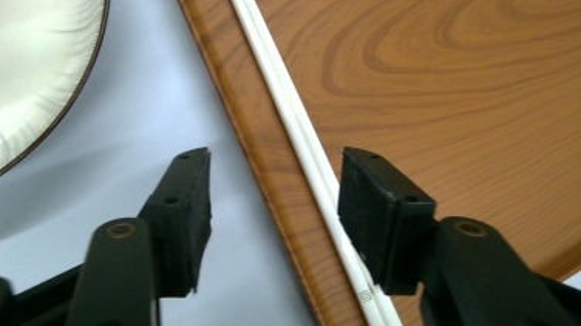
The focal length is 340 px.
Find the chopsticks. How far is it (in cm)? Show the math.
Location: (305, 144)
Edge pixels: (304, 175), (330, 164)
Size in pixels = sqrt((330 - 304)^2 + (175 - 164)^2) = 28 px
Real size: about 1.3 cm
Depth = focal length * real size / size in pixels = 340 * 1.3 / 28 = 15.8 cm
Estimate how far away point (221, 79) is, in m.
0.16
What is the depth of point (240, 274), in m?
0.15
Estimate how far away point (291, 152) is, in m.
0.16
